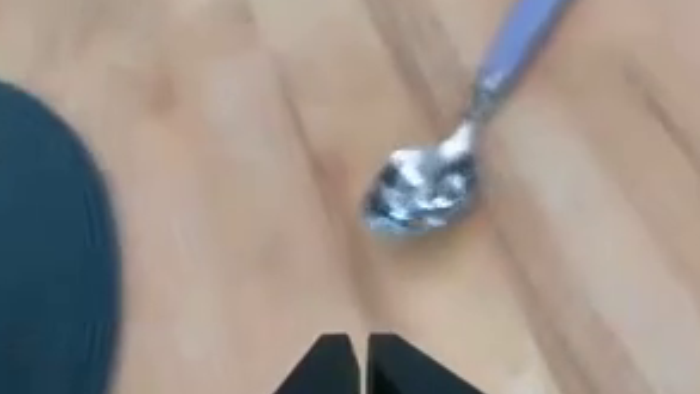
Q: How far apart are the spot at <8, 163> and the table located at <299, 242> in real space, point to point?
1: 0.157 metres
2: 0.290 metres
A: 1: 0.157 metres
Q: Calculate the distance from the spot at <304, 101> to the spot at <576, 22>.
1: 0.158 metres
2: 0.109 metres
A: 2: 0.109 metres
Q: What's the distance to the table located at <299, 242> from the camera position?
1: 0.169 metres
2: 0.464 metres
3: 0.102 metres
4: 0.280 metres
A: 4: 0.280 metres
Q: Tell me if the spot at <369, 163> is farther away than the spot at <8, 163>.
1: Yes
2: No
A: 2: No
